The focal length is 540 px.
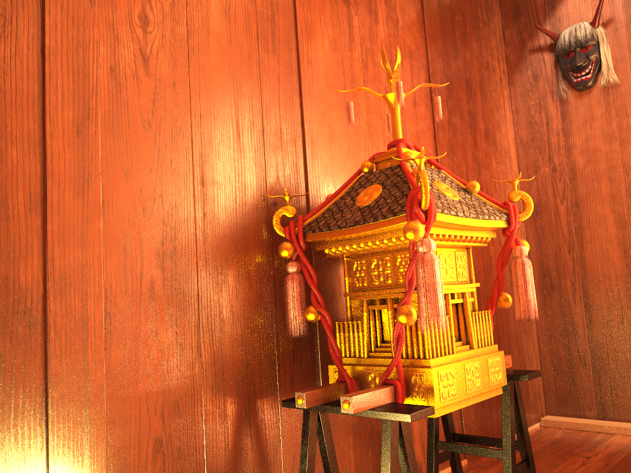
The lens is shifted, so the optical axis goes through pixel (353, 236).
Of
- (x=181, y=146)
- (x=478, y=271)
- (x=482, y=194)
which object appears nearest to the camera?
(x=181, y=146)

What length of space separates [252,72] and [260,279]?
25.9 inches

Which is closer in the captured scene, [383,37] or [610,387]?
[383,37]

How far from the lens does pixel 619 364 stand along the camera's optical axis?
2664 millimetres

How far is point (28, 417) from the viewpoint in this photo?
1.16m

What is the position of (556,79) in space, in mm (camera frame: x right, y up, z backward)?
(1090, 844, -2932)

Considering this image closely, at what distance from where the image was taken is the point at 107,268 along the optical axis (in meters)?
1.32

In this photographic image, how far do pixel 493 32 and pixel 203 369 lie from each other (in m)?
2.49

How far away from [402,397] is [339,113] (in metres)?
1.08

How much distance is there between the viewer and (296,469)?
5.42 ft

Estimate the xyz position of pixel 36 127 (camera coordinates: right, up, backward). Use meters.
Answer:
(-0.73, 0.25, -1.24)

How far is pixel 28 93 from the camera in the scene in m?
1.24

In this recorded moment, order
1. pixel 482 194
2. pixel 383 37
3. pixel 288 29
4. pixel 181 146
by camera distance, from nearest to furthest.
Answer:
pixel 181 146 < pixel 482 194 < pixel 288 29 < pixel 383 37

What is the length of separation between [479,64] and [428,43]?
488 mm

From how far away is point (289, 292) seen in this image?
5.38 ft

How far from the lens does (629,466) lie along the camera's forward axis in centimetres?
210

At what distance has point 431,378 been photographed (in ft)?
4.55

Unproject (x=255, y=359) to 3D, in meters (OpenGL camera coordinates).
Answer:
(-0.29, -0.36, -1.60)

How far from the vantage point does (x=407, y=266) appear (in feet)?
4.97

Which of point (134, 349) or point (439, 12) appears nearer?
point (134, 349)

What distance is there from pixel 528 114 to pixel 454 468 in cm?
196

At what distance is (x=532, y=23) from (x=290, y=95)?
184 cm
